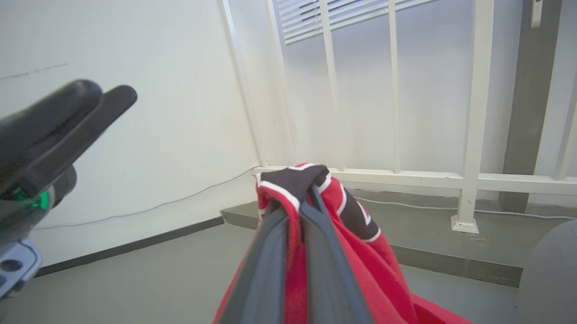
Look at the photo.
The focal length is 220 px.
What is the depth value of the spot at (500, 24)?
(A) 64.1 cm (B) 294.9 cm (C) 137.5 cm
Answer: A
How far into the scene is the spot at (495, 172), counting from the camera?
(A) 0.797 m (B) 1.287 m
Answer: A
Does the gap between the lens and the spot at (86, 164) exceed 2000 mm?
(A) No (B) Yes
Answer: A
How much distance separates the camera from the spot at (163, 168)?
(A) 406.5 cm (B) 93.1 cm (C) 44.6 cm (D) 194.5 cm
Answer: B
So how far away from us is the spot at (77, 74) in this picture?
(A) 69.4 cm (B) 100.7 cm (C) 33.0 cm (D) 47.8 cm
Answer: A
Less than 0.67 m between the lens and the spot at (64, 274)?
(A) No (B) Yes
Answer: A
